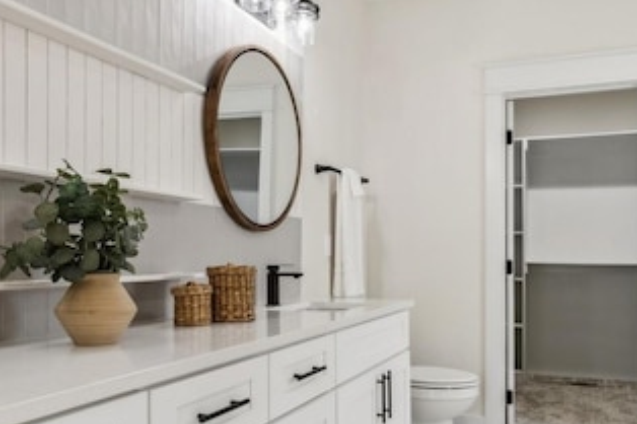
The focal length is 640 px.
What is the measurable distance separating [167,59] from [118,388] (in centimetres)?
134

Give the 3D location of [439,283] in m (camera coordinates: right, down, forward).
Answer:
(0.73, 0.44, 3.86)

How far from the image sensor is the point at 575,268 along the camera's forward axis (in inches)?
207

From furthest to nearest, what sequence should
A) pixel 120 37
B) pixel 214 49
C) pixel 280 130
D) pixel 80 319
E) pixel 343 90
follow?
pixel 343 90, pixel 280 130, pixel 214 49, pixel 120 37, pixel 80 319

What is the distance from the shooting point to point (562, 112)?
5.25 metres

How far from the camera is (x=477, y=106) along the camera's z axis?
12.8 ft

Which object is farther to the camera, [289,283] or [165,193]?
[289,283]

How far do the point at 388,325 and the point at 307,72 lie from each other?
1405 mm

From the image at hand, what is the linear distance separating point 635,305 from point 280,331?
14.2 feet

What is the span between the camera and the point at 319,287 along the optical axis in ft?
10.5

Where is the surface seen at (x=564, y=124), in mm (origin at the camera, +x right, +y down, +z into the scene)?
(1975, -679, 5231)

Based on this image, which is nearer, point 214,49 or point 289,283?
point 214,49

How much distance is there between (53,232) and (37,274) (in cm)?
33

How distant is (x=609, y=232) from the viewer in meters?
5.03

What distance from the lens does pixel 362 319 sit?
2.09 meters

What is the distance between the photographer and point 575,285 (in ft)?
17.2

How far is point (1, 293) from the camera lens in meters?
1.46

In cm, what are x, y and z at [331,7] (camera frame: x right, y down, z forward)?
(7, -109, 362)

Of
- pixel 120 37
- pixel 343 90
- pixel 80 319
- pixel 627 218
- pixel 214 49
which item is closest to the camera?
pixel 80 319

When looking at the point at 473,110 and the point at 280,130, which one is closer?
the point at 280,130

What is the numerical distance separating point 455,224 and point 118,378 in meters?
3.08

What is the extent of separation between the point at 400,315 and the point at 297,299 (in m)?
0.52

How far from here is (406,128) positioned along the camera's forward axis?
13.2 ft
